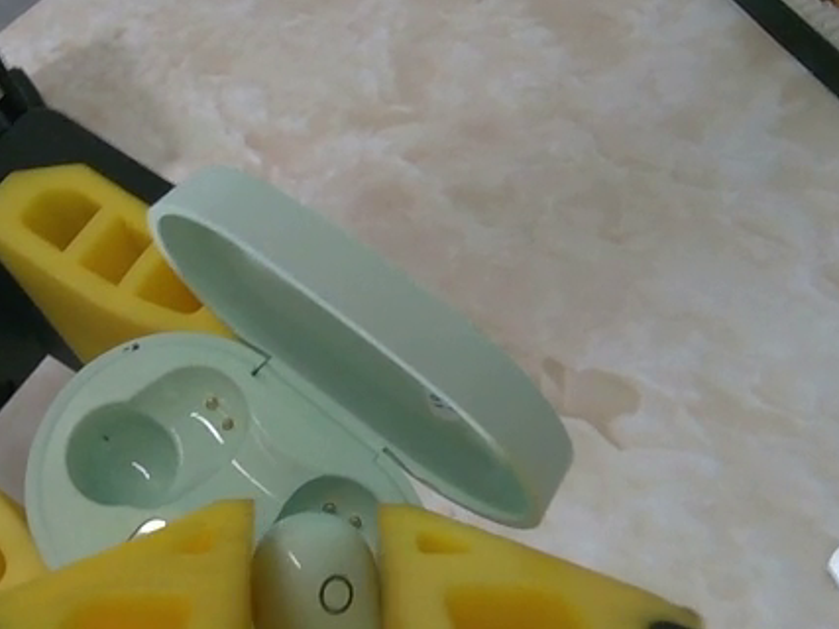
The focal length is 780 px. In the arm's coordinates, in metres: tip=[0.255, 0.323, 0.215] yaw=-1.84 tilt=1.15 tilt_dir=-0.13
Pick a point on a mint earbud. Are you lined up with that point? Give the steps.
Mint earbud: pixel (315, 600)
Going straight down, the gripper lands at: (316, 544)
Offset right in the picture: about 0.001 m
Offset up in the picture: about -0.008 m
Picture right, in the arm's axes = (cos(yaw), sin(yaw)) = (cos(-1.84), sin(-1.84)) = (-0.266, -0.964)
Picture up, in the arm's axes = (-sin(yaw), cos(yaw)) = (0.964, -0.266)
Move = offset right * picture right + offset up * picture up = 0.001 * (-0.266, -0.964) + (-0.008) * (0.964, -0.266) = (-0.008, 0.001) m
New position = tip + move = (0.255, 0.323) + (-0.008, 0.001) = (0.247, 0.324) m
Distance to move = sqrt((-0.008)^2 + 0.001^2) = 0.008 m
Lined up (within 0.02 m)? 0.008 < 0.02, so yes
